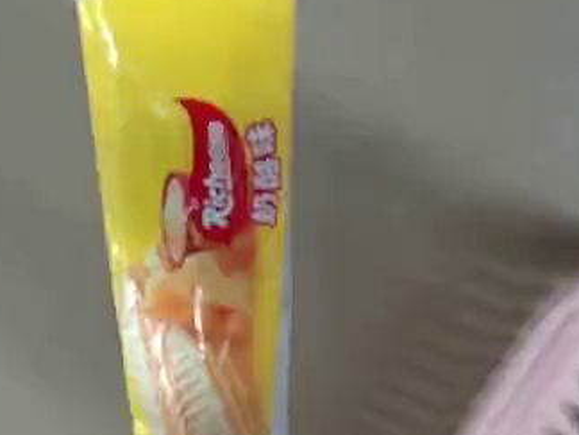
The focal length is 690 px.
1. If I'm looking through this camera, how far away is the spot at [104, 367]? Report lengths in cm. A rough figure will do.
53 cm.
2. Which has the lower depth value, the spot at [576, 391] or the spot at [286, 380]?
The spot at [576, 391].
3. the spot at [33, 206] or the spot at [234, 85] nearer to camera
The spot at [234, 85].
4. How distant is the spot at [104, 367] from the spot at [33, 206]? Report lengths in cm. A rough figure will do.
14 cm.
5. Would you say the spot at [356, 160] or the spot at [184, 176] is farther from the camera?
The spot at [356, 160].
6. Tell me the distance between the spot at [286, 380] and the spot at [184, 176]. Report lengths in cm. A rough figure will do.
38 cm.
7. The spot at [356, 160] to the spot at [576, 391], how far? Report lengths in cm. A rough figure will do.
18 cm.
